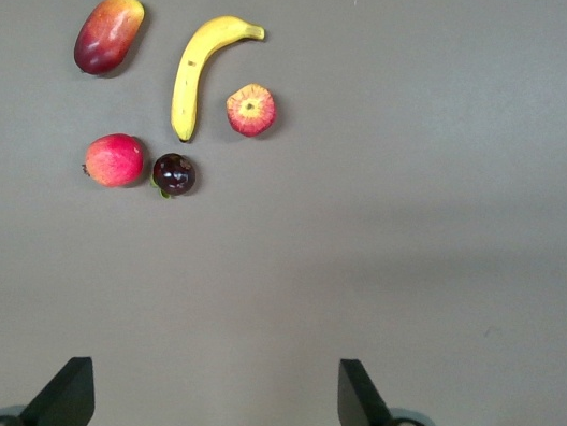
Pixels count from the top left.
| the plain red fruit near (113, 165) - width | 8cm. |
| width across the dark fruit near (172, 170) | 6cm. |
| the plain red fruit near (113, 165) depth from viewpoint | 57cm. |
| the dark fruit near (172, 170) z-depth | 58cm. |
